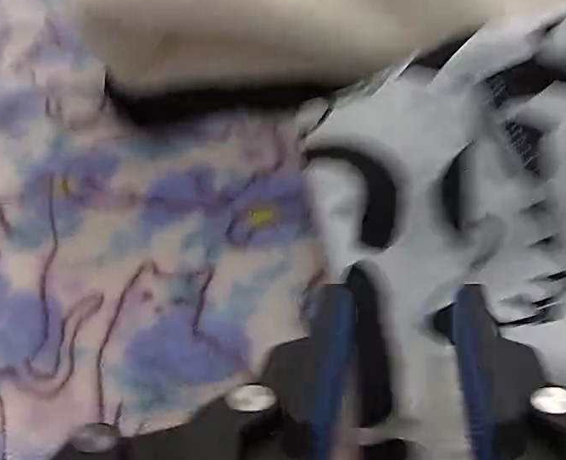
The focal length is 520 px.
Operator: Range to the point at (363, 4)?
A) 4.2 inches B) 8.0 inches C) 2.2 inches D) 1.2 inches
Robot: B
Operator: How much farther from the camera is the point at (493, 113) than the point at (501, 440)?
A) 3.9 inches B) 15.9 inches C) 7.9 inches
Robot: A
Operator: What is the distance between the camera and the point at (1, 292)?
A) 8.9 inches B) 18.9 inches
Robot: A
Operator: Can you measure the point at (493, 113) to the point at (554, 41)?
A) 1.7 inches B) 4.7 inches C) 1.0 inches D) 2.8 inches
Robot: A
Operator: Tell me how much more distant the point at (236, 92) is than the point at (408, 453).
A) 4.5 inches B) 7.0 inches
Robot: A
Operator: Report the point-to-point distance between the point at (236, 92) and the point at (408, 453).
A) 15.6 inches B) 10.6 inches C) 7.2 inches D) 4.9 inches
Robot: C
Operator: Depth of the point at (554, 41) from the viewer?
A) 14.1 inches B) 1.5 inches C) 6.7 inches D) 3.2 inches
Robot: C
Operator: Based on this photo, what's the distance between the point at (501, 440) and the point at (363, 4)?
A) 23.6 inches B) 7.3 inches C) 13.1 inches
Robot: B
